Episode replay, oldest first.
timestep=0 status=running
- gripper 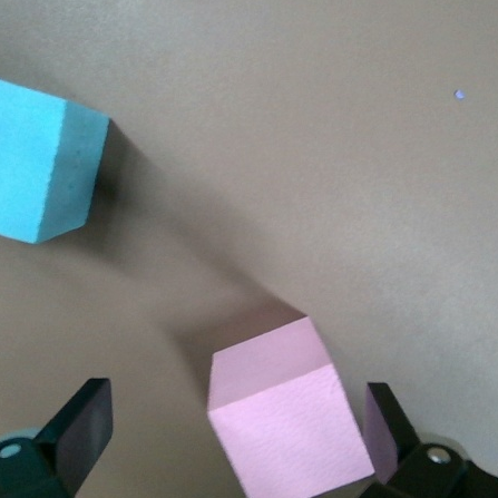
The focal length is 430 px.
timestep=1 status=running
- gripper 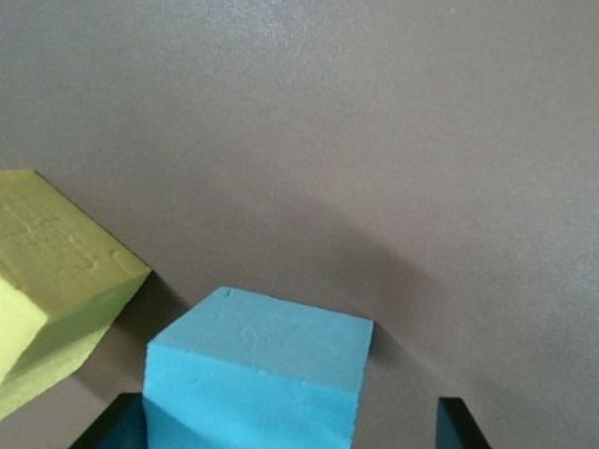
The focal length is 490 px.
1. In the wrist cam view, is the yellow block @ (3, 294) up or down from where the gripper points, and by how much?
Approximately 0.048 m up.
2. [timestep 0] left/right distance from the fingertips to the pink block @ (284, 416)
0.018 m right.
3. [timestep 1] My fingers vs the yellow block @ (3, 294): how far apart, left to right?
0.082 m left, more or less.
